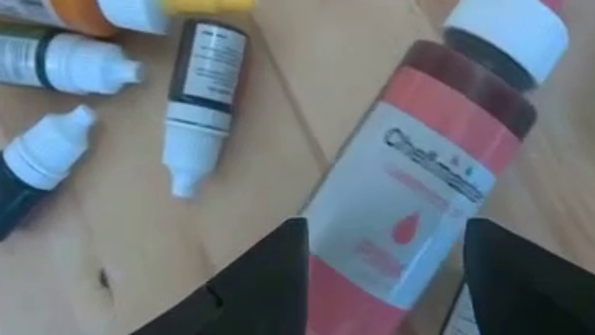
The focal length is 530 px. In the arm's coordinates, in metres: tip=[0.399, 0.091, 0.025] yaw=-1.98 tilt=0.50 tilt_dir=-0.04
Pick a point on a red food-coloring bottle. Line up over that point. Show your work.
Red food-coloring bottle: pixel (409, 201)
Spot straight below the gripper: (390, 235)
Error right in the picture: about 0.004 m
Error up in the picture: about 0.007 m
Picture right, in the arm's axes = (cos(yaw), sin(yaw)) = (cos(-1.98), sin(-1.98)) = (-0.398, -0.917)
Picture up, in the arm's axes = (-sin(yaw), cos(yaw)) = (0.917, -0.398)
Move = error right * picture right + error up * picture up = 0.004 * (-0.398, -0.917) + 0.007 * (0.917, -0.398) = (0.005, -0.006) m
Goal = tip + move = (0.399, 0.091) + (0.005, -0.006) = (0.404, 0.085) m
Distance to move = sqrt(0.005^2 + (-0.006)^2) = 0.008 m
Lined up already (within 0.02 m)? 0.008 < 0.02, so yes
